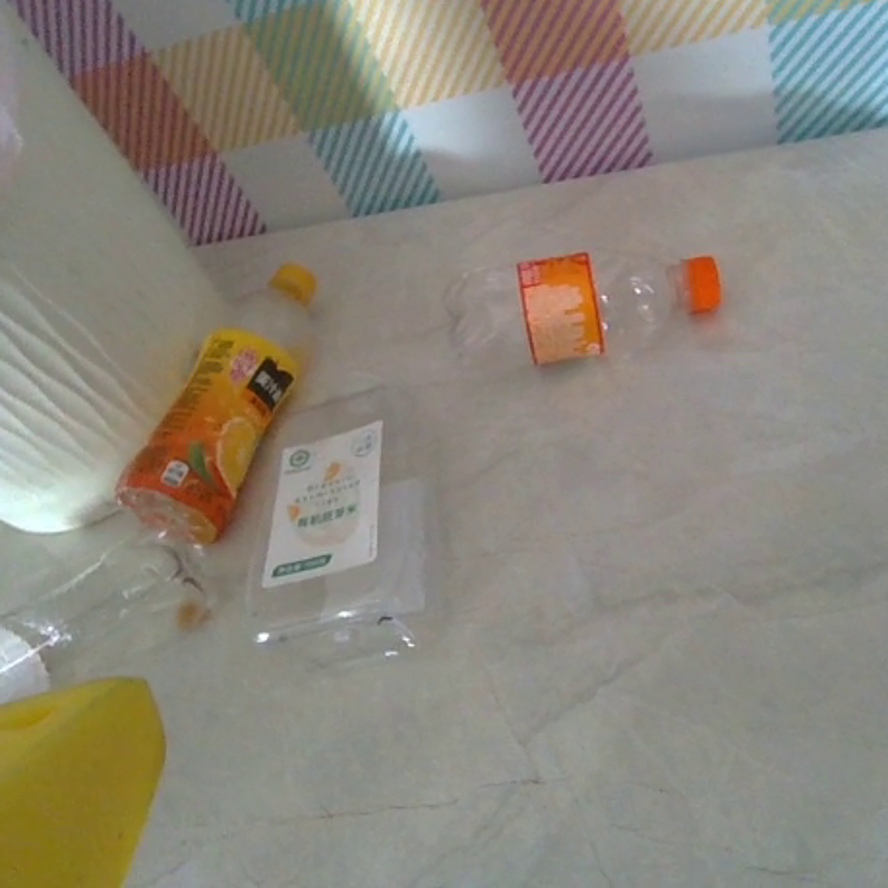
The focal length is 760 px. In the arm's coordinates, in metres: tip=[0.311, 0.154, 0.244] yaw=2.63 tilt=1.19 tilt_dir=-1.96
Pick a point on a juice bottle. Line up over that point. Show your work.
Juice bottle: pixel (215, 434)
Spot straight below the gripper: below the picture
Offset right in the picture ≈ -0.252 m
Offset up in the picture ≈ 0.255 m
Picture right, in the arm's axes = (cos(yaw), sin(yaw)) = (cos(2.63), sin(2.63)) = (-0.872, 0.490)
Picture up, in the arm's axes = (-sin(yaw), cos(yaw)) = (-0.490, -0.872)
Move = offset right · picture right + offset up · picture up = -0.252 · (-0.872, 0.490) + 0.255 · (-0.490, -0.872) = (0.095, -0.346) m
New position = tip + move = (0.311, 0.154) + (0.095, -0.346) = (0.406, -0.192) m
Length of the move = √(0.095² + (-0.346)²) = 0.359 m
Lined up already (within 0.02 m)? 0.359 ≥ 0.02, so no
